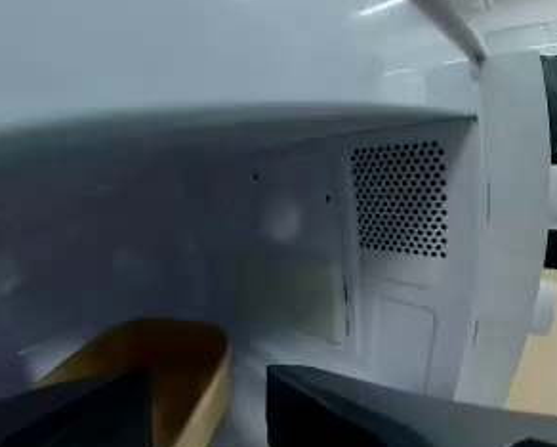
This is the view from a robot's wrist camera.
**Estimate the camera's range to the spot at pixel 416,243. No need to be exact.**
137 mm

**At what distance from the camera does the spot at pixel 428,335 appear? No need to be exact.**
144 mm

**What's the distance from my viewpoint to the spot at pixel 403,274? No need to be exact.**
145 mm

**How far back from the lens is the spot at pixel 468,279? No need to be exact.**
126 mm

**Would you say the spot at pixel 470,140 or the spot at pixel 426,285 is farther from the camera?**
the spot at pixel 426,285

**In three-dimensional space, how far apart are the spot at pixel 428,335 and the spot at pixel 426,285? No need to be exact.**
28 mm

